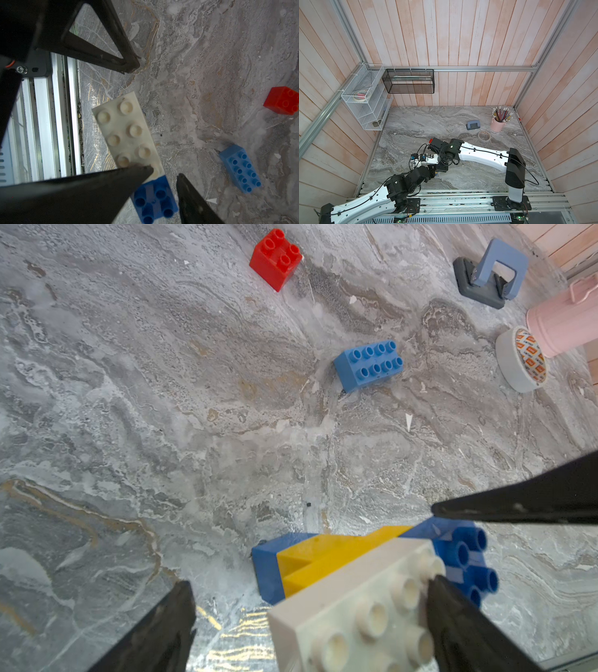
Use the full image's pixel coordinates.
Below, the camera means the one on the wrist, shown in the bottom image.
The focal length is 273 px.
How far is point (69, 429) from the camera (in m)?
0.153
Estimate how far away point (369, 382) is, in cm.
24.6
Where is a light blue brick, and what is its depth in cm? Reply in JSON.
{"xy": [369, 365], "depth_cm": 24.6}
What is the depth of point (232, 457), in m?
0.190
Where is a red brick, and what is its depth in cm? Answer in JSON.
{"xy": [275, 259], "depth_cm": 22.4}
